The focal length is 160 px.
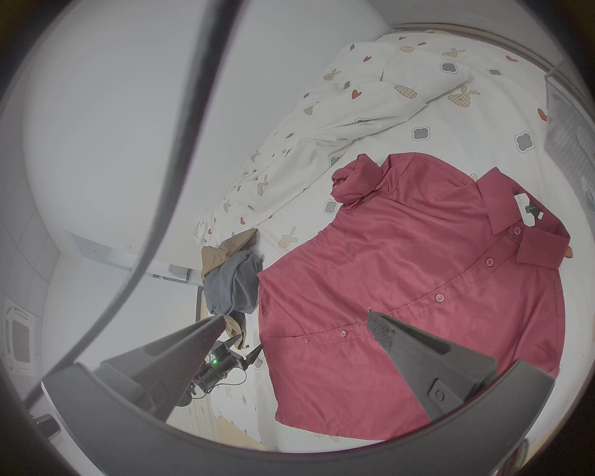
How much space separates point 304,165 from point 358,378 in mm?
561

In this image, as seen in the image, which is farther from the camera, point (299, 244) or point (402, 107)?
point (299, 244)

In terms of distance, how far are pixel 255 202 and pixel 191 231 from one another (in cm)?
112.6

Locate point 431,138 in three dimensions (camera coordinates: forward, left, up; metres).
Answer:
(0.241, -0.283, 0.209)

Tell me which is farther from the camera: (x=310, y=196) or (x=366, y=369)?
(x=310, y=196)

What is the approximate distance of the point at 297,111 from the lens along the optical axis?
611 millimetres

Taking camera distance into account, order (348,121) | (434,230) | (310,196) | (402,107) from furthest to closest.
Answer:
(310,196) > (348,121) > (402,107) > (434,230)

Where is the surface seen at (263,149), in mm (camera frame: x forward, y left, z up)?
(814, 184, 493)

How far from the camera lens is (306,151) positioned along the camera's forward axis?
45.1cm

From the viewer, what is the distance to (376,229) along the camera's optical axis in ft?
0.95

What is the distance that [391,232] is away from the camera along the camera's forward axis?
266 mm

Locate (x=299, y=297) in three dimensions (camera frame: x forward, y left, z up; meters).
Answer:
(0.395, -0.006, -0.151)

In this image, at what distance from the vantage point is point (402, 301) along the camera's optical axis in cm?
22.3

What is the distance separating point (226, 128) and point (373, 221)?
0.93 m

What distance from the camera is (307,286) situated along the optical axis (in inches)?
15.15

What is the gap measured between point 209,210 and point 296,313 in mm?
1199

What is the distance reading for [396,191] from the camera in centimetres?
27.0

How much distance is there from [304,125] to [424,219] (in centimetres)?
58.8

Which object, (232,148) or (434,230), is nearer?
(434,230)

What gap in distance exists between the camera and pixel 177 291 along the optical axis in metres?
2.67

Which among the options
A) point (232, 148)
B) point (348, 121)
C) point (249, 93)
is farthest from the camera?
point (232, 148)

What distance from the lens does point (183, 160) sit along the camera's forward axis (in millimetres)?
856

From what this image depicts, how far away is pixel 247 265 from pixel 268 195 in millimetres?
280
